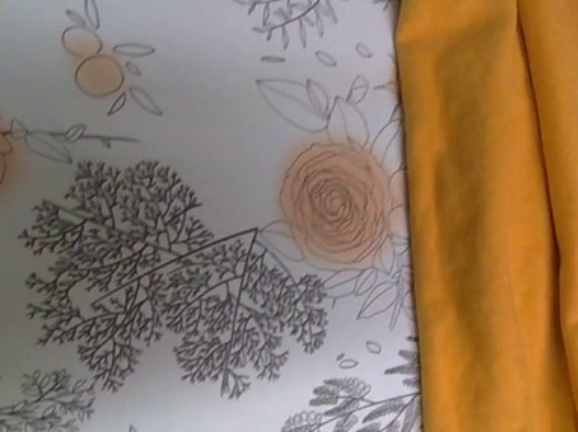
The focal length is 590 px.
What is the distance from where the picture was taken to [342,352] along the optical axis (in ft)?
0.579

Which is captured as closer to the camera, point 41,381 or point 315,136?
point 41,381

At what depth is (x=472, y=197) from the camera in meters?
0.198

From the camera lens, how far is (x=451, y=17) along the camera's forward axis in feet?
0.673

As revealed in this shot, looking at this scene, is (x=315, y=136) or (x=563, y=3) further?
(x=563, y=3)

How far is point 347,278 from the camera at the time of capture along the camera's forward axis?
0.596ft

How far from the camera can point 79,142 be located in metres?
0.157

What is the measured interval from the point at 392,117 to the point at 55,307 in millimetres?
121

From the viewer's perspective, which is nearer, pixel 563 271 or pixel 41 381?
pixel 41 381

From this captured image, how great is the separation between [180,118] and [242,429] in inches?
3.48

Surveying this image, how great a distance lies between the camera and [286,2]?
191 mm

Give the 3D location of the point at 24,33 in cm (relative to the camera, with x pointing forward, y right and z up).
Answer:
(15.6, -6.8, 4.7)

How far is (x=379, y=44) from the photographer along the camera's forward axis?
0.203m

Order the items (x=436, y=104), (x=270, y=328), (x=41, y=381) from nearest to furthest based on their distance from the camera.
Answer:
1. (x=41, y=381)
2. (x=270, y=328)
3. (x=436, y=104)

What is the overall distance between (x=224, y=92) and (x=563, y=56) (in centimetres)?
12.6

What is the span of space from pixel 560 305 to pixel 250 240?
0.376ft

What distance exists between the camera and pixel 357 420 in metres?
0.174

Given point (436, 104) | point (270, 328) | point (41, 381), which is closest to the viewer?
point (41, 381)

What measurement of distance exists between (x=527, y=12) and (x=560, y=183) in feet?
0.210

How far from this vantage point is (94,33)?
164 mm

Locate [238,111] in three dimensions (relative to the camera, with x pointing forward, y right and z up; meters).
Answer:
(0.177, -0.015, 0.031)

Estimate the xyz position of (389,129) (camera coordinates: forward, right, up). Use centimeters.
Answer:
(19.9, 3.4, 2.9)

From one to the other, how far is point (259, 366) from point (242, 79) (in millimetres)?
85
